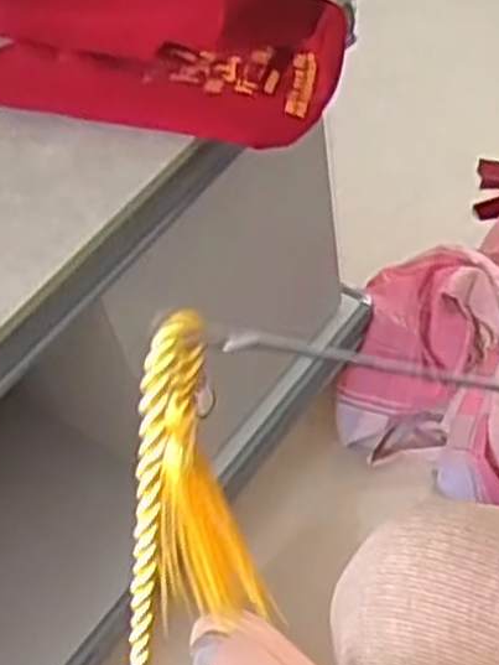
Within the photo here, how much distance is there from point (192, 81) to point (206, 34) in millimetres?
43

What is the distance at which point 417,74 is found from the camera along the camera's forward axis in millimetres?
1323

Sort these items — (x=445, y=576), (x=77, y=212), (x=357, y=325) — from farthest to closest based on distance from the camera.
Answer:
(x=357, y=325) > (x=77, y=212) > (x=445, y=576)

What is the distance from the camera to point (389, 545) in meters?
0.440

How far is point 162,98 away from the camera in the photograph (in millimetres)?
577

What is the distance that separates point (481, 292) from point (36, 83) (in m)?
0.512

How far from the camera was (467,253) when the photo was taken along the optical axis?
0.958m

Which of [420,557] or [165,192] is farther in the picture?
[165,192]

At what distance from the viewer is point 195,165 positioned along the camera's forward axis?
57.9 cm

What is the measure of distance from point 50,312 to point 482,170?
0.771 metres

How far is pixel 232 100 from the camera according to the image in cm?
57.5

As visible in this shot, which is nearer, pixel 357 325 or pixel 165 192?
pixel 165 192

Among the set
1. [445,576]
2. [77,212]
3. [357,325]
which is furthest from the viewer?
[357,325]

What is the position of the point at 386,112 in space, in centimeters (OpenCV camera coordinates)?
(18.4, -28.4, 127.2)

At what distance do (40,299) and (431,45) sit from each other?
96.5 cm

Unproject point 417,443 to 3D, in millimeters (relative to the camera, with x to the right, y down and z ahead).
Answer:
(181, 119, 980)

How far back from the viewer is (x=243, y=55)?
1.933 ft

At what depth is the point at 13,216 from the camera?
1.832ft

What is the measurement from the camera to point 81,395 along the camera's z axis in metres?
0.842

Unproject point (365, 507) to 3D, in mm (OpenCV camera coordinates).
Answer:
(137, 206, 1074)

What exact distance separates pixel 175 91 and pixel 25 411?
350 millimetres

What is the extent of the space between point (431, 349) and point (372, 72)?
0.490 metres
